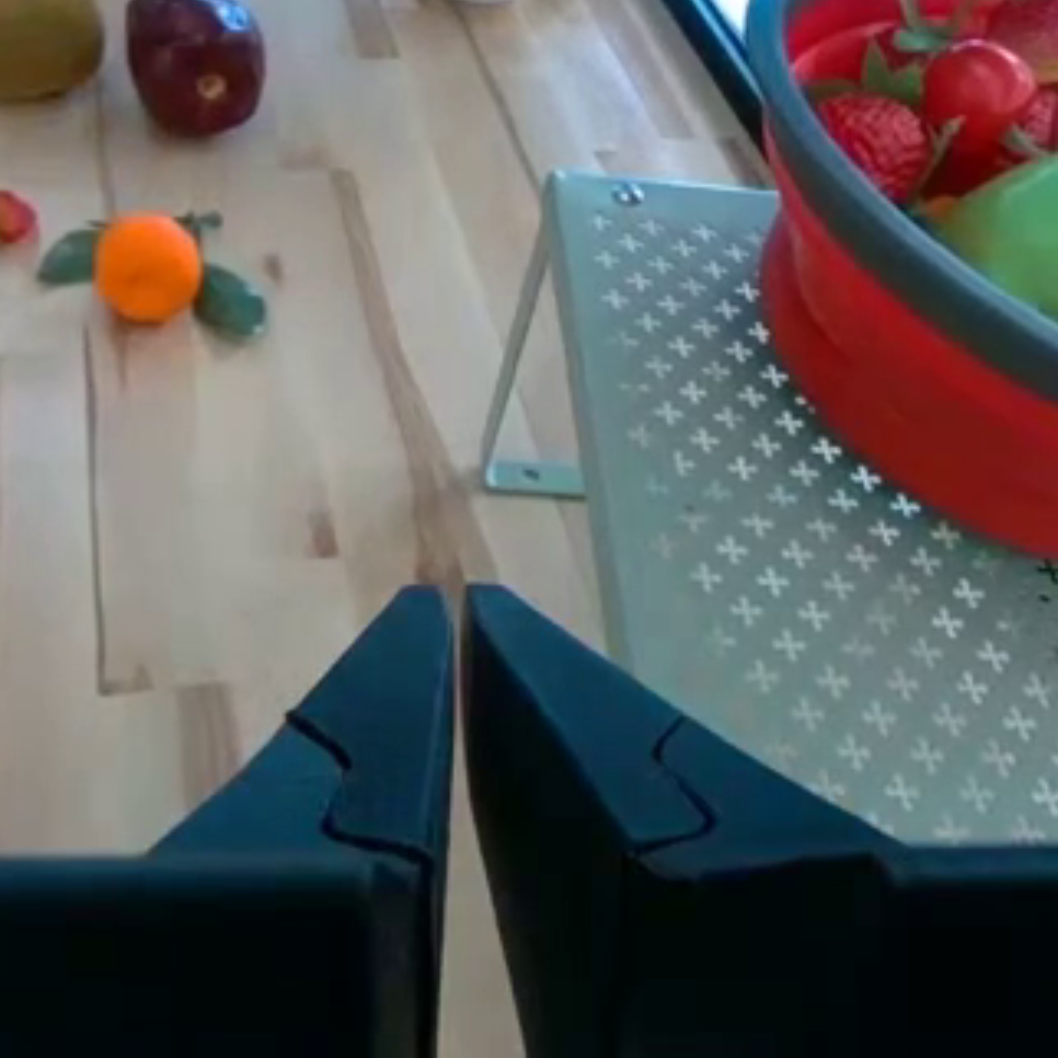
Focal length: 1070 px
A snug case is made for the small round red fruit seen at (977,83) and another for the brown kiwi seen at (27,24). Which case should the gripper reach for to store the brown kiwi, the smaller box or the bigger box? Return JSON. -> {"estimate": "the bigger box"}
Advising a photographer using on-camera flash on two matching objects: which risks being overexposed, the small round red fruit seen at (977,83) or the brown kiwi? Return JSON. -> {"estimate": "the small round red fruit"}
Claim one: the brown kiwi is longer than the small round red fruit seen at (977,83). Claim two: the brown kiwi is shorter than the small round red fruit seen at (977,83). Which one can be rejected, claim one or claim two? Return JSON. -> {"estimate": "claim two"}
If a sideways scanning beam hits the brown kiwi after the dark red fruit seen at (875,126), is it travelling toward the right or left? Return JSON. -> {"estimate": "left"}
Pulling a string tight with the brown kiwi as the anchor and the dark red fruit seen at (875,126) as the far end, which way does it stretch in the image, left or right? Return JSON. -> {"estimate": "right"}
